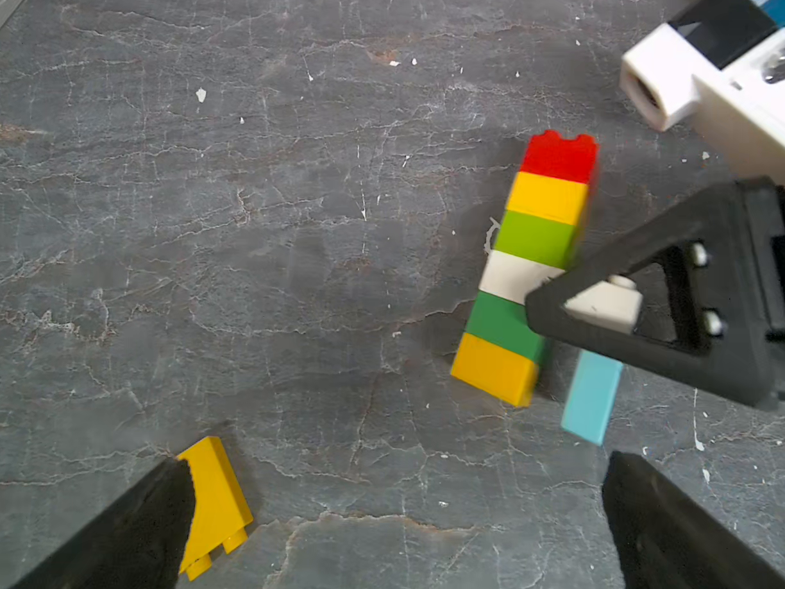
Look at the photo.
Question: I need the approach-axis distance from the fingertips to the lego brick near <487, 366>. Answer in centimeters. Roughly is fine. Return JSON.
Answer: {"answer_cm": 9}

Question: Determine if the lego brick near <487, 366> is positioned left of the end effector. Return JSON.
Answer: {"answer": false}

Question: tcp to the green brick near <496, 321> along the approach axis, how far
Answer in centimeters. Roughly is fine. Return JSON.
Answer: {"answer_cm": 10}

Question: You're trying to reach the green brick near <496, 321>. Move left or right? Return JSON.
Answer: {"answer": "right"}

